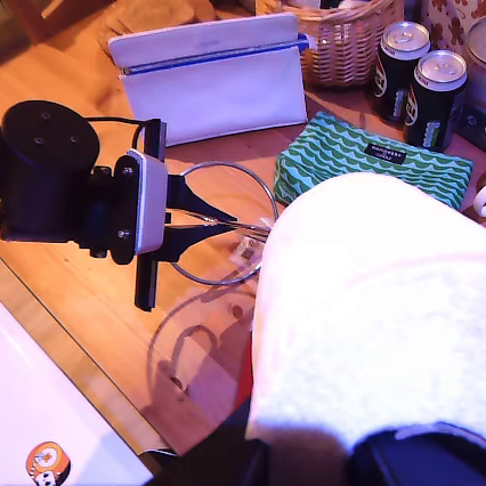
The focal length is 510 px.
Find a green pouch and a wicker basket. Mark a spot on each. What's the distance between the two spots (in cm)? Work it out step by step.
Green pouch: pixel (330, 148), depth ≈ 66.0 cm
Wicker basket: pixel (348, 34), depth ≈ 65.6 cm
Offset across the image ≈ 14.4 cm
Depth offset = 66.0 - 65.6 = 0.4 cm
Straight-line distance = sqrt(offset across the image^2 + depth offset^2) = sqrt(14.4^2 + 0.4^2) = 14.4 cm
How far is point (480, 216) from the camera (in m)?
0.596
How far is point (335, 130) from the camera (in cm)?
67.4
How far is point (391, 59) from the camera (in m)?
0.623
